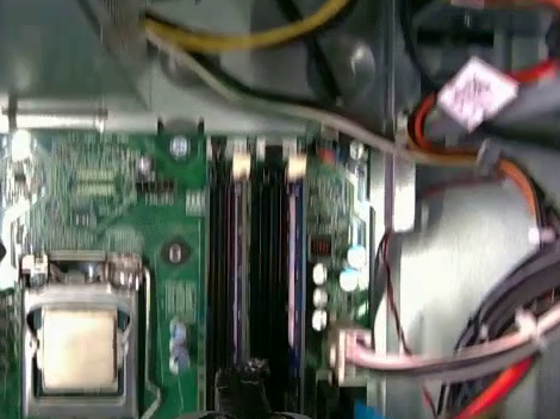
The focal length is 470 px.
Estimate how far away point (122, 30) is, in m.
0.127
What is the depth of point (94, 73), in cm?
13.6
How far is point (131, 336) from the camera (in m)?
0.188
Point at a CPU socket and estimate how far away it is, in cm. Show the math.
Position in the image: (81, 294)
Edges: (23, 338), (136, 338)
Span in pixels = 136 − 23 = 113 px
True span ≈ 4.5 cm
Distance from the camera = focal length × true span / span in pixels = 470 × 4.5 / 113 = 18.7 cm
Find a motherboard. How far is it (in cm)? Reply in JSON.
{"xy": [43, 288], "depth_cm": 18.7}
